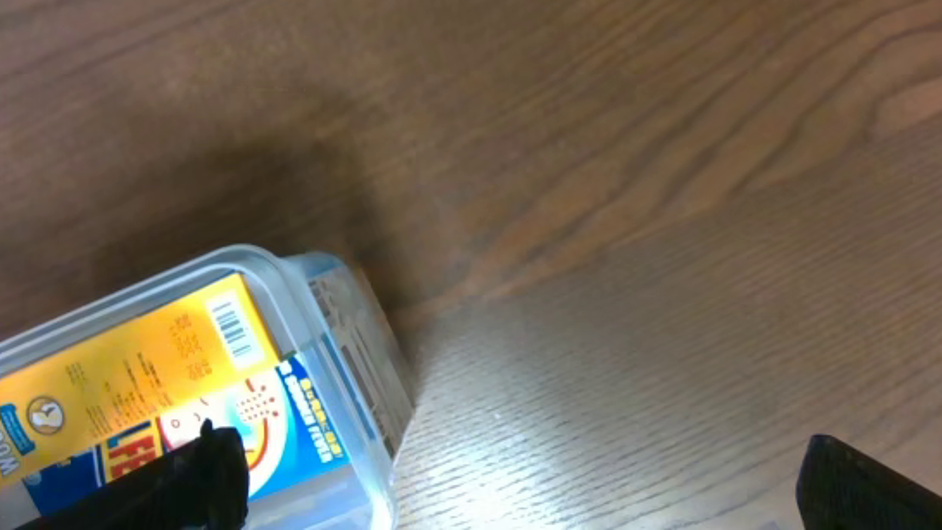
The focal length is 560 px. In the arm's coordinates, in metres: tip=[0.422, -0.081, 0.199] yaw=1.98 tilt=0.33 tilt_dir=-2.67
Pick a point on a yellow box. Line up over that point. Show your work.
Yellow box: pixel (178, 353)
Going straight down, the gripper lands at: (530, 298)
Gap right in the picture ≈ -0.137 m
Gap up in the picture ≈ -0.010 m
Picture right, in the arm's axes = (cos(yaw), sin(yaw)) = (cos(1.98), sin(1.98)) = (-0.398, 0.917)
Picture up, in the arm's axes = (-sin(yaw), cos(yaw)) = (-0.917, -0.398)
Move = gap right · picture right + gap up · picture up = -0.137 · (-0.398, 0.917) + (-0.010) · (-0.917, -0.398) = (0.064, -0.122) m
New position = tip + move = (0.422, -0.081) + (0.064, -0.122) = (0.486, -0.203) m
Length of the move = √(0.064² + (-0.122)²) = 0.138 m
Lined up before the move (within 0.02 m)? 0.138 ≥ 0.02, so no
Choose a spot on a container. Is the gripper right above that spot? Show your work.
Container: pixel (321, 335)
Going straight down, the gripper lands at: (530, 298)
Gap right in the picture ≈ -0.085 m
Gap up in the picture ≈ -0.006 m
Picture right, in the arm's axes = (cos(yaw), sin(yaw)) = (cos(1.98), sin(1.98)) = (-0.398, 0.917)
Picture up, in the arm's axes = (-sin(yaw), cos(yaw)) = (-0.917, -0.398)
Move = gap right · picture right + gap up · picture up = -0.085 · (-0.398, 0.917) + (-0.006) · (-0.917, -0.398) = (0.039, -0.076) m
New position = tip + move = (0.422, -0.081) + (0.039, -0.076) = (0.461, -0.157) m
Length of the move = √(0.039² + (-0.076)²) = 0.085 m
Lined up (within 0.02 m)? 0.085 ≥ 0.02, so no
